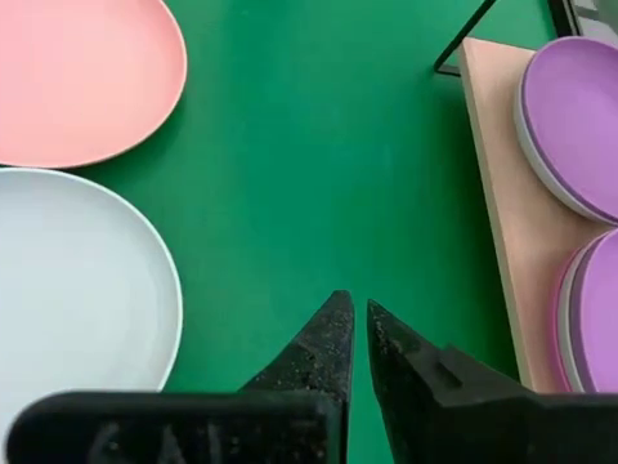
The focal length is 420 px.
point (371, 192) rearward offset from point (375, 337) - 279 mm.
point (46, 356) depth (from camera) - 257 mm.
point (111, 89) camera range - 321 mm.
closer: point (214, 245) or point (466, 125) - Point (214, 245).
point (359, 406) observed depth - 310 mm.
